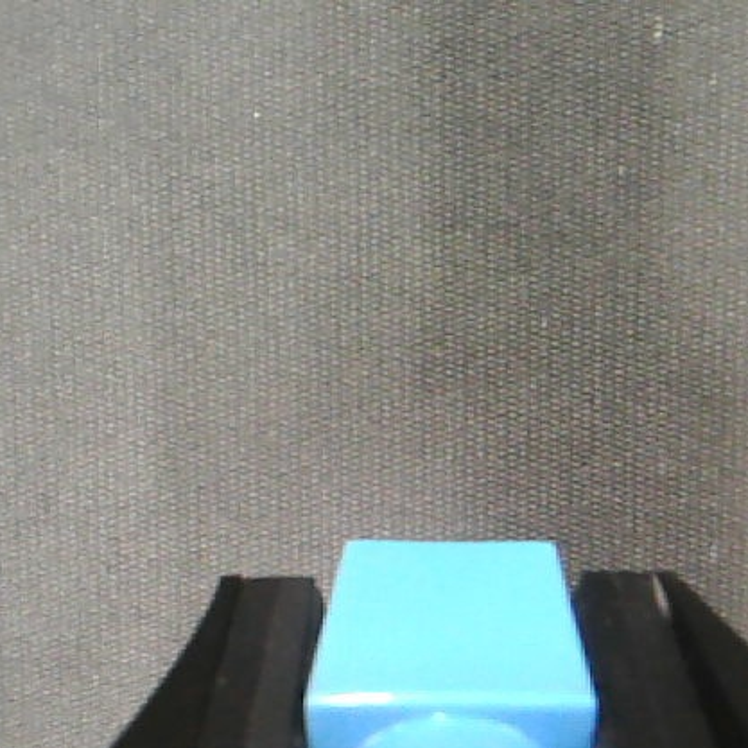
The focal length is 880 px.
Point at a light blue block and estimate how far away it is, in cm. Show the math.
Location: (451, 700)
Edges: (305, 701), (594, 701)
Apparent size = 594 − 305 = 289 px
Actual size ≈ 2.7 cm
Distance = focal length × actual size ÷ apparent size = 880 × 2.7 ÷ 289 = 8.2 cm
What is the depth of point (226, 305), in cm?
20.3
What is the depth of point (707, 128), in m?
0.194
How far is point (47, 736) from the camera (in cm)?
21.3
